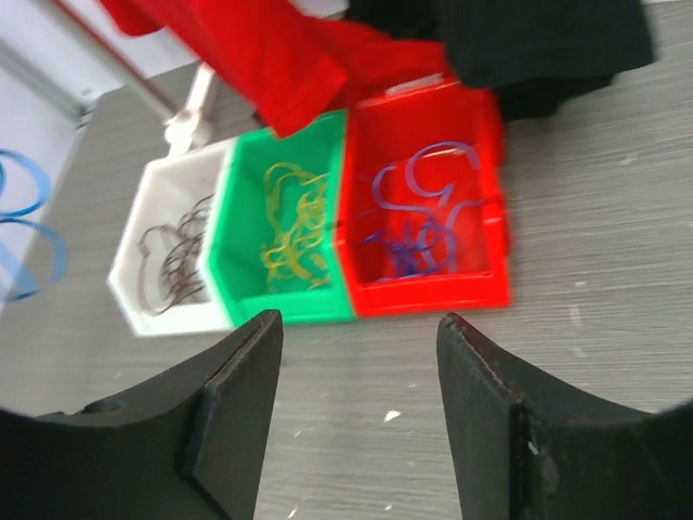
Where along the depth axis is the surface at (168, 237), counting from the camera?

50.8 centimetres

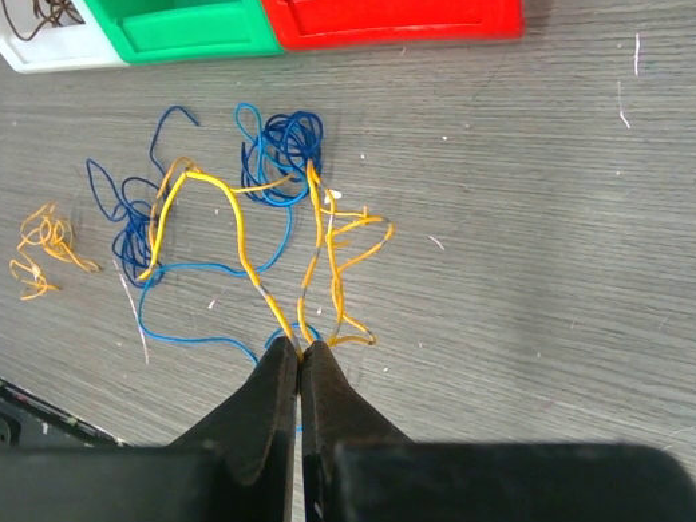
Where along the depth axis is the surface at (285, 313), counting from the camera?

33.1 centimetres

